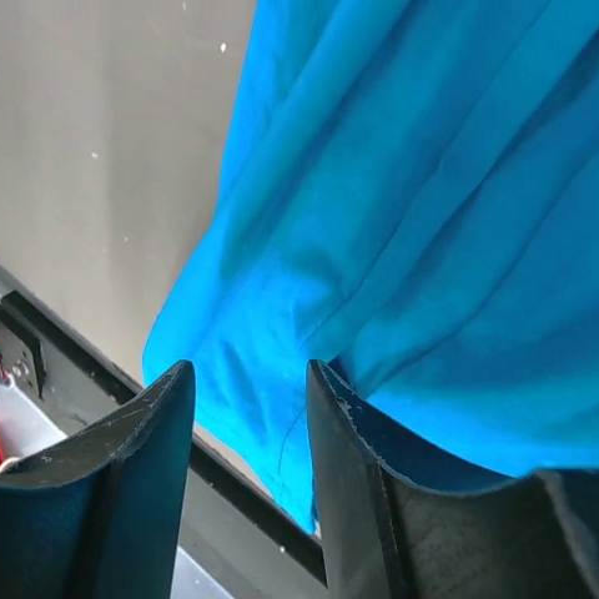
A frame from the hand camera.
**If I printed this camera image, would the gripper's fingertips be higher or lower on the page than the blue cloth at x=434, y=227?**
The gripper's fingertips are lower in the camera image.

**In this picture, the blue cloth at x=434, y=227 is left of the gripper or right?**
Right.

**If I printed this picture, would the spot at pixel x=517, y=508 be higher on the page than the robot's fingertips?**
No.

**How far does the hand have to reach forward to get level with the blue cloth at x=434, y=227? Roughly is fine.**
The blue cloth at x=434, y=227 is 2 cm ahead.

